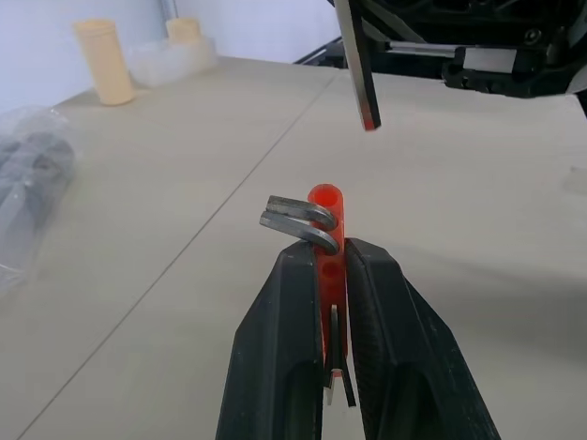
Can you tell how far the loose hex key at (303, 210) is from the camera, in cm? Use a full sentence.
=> The loose hex key at (303, 210) appears at a camera distance of 9 centimeters.
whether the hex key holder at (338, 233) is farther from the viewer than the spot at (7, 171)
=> no
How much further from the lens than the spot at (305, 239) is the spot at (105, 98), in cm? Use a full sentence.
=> The spot at (105, 98) sits deeper in the scene than the spot at (305, 239), by 53 centimeters.
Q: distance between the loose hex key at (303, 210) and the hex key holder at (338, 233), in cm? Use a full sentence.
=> The distance from the loose hex key at (303, 210) to the hex key holder at (338, 233) is 1 centimeter.
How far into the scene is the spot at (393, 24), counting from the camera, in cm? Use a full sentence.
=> In this image, the depth of the spot at (393, 24) is roughly 11 centimeters.
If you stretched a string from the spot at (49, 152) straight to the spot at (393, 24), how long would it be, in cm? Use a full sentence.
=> The spot at (49, 152) and the spot at (393, 24) are 43 centimeters apart.
